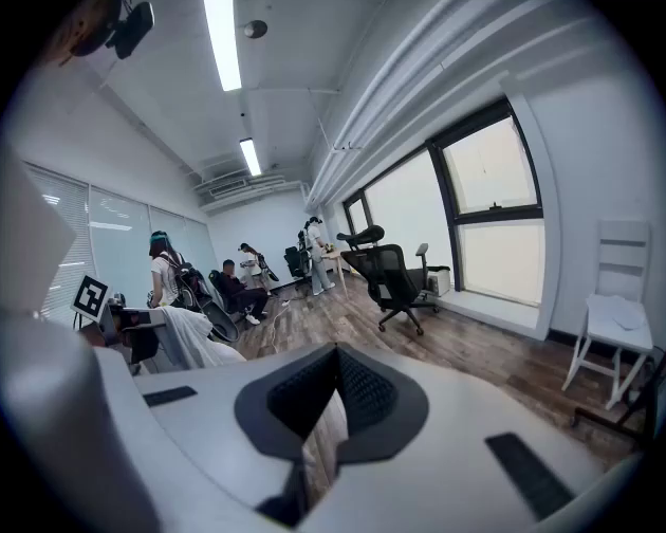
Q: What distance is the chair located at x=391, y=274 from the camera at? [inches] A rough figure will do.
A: roughly 46 in
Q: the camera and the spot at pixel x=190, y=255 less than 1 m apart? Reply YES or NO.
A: NO
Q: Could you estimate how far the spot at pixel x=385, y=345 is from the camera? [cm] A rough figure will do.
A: roughly 129 cm
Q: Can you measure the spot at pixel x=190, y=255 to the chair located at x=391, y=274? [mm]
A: roughly 3475 mm
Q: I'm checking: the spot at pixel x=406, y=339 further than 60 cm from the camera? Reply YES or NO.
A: YES
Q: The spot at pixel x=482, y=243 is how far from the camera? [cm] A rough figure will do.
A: roughly 118 cm
